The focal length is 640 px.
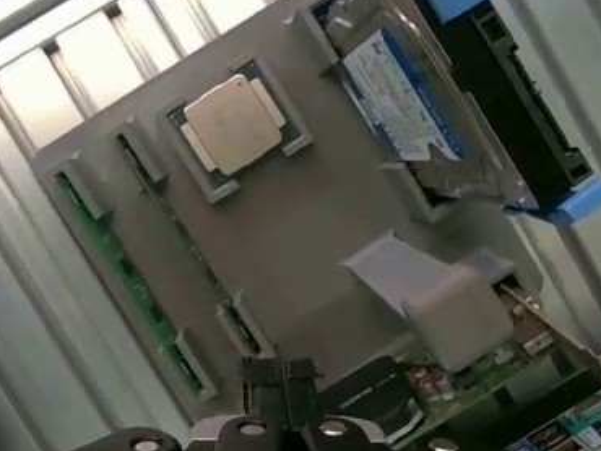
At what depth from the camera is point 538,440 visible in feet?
1.191

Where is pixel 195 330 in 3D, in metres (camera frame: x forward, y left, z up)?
(0.355, 0.058, -0.058)

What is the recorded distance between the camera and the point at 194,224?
1.146ft

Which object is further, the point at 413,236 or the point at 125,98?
the point at 413,236

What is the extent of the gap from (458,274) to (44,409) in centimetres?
25.5

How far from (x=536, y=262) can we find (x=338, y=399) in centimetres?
14.7

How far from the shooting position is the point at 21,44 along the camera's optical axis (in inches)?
13.27

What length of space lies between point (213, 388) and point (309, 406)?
219mm

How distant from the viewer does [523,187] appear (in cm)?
21.5

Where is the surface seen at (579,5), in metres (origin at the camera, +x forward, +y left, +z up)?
(0.369, -0.159, 0.126)

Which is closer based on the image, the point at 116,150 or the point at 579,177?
the point at 579,177

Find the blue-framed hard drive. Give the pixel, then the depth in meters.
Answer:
[416, 93], 0.249 meters

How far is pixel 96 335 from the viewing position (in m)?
0.359

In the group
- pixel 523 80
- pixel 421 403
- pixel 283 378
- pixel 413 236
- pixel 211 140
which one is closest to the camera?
pixel 283 378

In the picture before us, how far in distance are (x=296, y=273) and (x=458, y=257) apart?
92mm

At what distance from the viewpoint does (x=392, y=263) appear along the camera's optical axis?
31.6 cm

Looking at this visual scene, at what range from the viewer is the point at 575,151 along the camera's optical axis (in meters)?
0.214

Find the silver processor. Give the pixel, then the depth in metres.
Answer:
(234, 124), 0.333 metres

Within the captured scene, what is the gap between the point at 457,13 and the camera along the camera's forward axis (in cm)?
20.0
